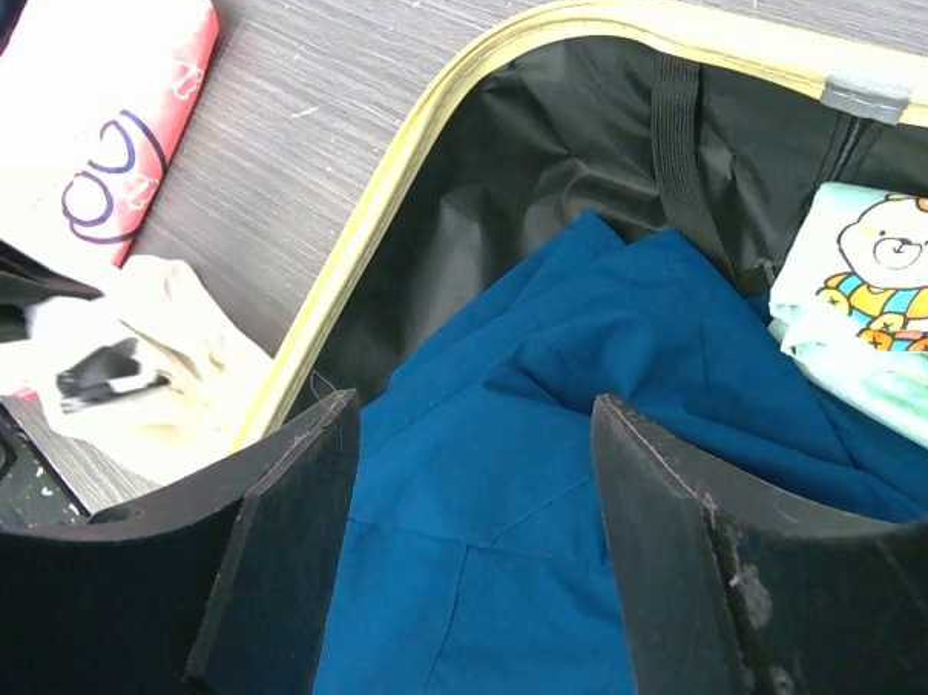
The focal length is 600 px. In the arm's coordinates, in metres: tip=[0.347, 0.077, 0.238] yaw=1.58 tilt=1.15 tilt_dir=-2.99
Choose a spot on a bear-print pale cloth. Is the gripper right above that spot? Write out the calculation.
Bear-print pale cloth: pixel (172, 430)
Where the gripper would land: (572, 442)
Error right in the picture ~ -0.253 m
Error up in the picture ~ 0.016 m
Picture right, in the arm's axes = (cos(yaw), sin(yaw)) = (cos(1.58), sin(1.58)) = (-0.009, 1.000)
Picture up, in the arm's axes = (-sin(yaw), cos(yaw)) = (-1.000, -0.009)
Move = error right * picture right + error up * picture up = -0.253 * (-0.009, 1.000) + 0.016 * (-1.000, -0.009) = (-0.014, -0.253) m
New position = tip + move = (0.347, 0.077) + (-0.014, -0.253) = (0.333, -0.176) m
Distance to move = sqrt((-0.014)**2 + (-0.253)**2) = 0.253 m
Lined up (within 0.02 m)? 0.253 >= 0.02, so no
